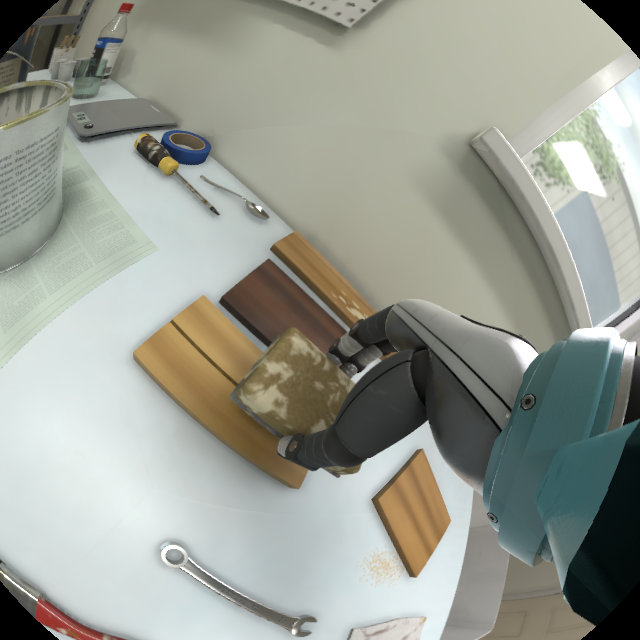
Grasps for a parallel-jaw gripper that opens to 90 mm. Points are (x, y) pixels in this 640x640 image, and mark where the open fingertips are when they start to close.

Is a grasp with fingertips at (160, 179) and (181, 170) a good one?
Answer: Yes

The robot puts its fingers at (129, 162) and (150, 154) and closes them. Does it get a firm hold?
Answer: No

